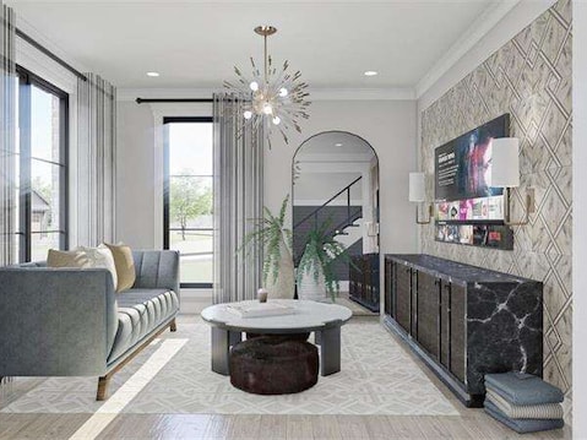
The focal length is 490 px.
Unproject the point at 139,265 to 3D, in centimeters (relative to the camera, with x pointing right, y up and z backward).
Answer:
(-153, -45, -477)

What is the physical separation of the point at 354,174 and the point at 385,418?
139 inches

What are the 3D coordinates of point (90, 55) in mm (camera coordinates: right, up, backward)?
(-1925, 1553, -4544)

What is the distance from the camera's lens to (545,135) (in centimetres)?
292

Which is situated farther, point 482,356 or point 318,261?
point 318,261

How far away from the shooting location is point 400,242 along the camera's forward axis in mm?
5790

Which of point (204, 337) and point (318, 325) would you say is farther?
point (204, 337)

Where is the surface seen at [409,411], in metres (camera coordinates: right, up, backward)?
(0.69, -1.13, -2.89)

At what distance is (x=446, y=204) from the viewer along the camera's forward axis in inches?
179

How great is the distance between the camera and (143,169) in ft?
18.9

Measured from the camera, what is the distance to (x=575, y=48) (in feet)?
6.17

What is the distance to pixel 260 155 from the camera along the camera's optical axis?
223 inches

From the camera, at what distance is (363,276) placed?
19.2ft

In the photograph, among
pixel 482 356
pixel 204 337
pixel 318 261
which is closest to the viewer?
pixel 482 356

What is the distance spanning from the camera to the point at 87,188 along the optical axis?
4.85m

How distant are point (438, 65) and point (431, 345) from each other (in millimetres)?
2798

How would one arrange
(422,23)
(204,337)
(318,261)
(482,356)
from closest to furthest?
(482,356) < (422,23) < (204,337) < (318,261)

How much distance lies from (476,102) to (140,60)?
10.2ft

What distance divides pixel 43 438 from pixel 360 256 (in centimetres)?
401

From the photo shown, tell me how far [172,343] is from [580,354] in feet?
11.3

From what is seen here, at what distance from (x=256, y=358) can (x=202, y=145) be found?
11.1ft

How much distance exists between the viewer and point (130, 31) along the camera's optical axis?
3961mm

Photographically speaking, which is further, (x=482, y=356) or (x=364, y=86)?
(x=364, y=86)
